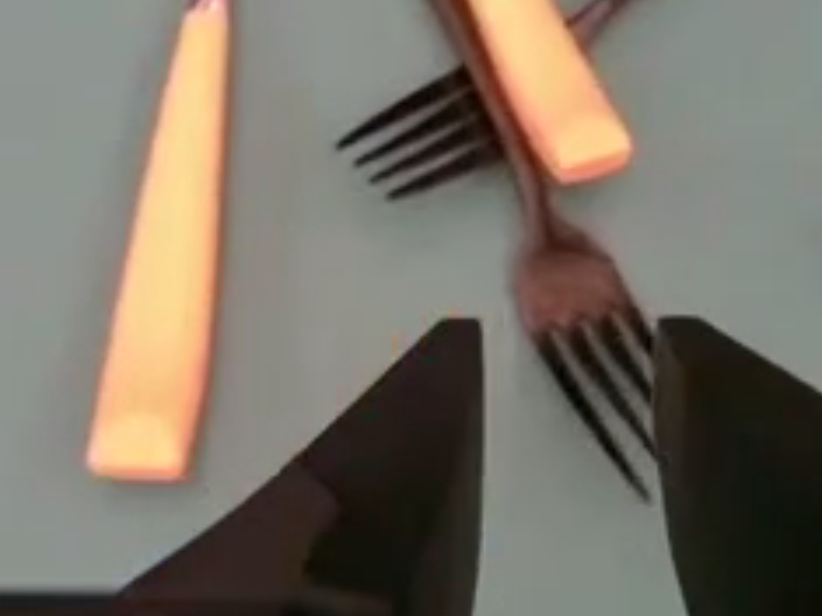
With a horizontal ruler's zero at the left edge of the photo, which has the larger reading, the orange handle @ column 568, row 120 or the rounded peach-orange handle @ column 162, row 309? the orange handle
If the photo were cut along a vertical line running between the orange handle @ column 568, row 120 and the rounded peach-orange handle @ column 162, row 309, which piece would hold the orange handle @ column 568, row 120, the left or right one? right
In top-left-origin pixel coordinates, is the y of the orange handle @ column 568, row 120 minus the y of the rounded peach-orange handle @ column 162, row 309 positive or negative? negative
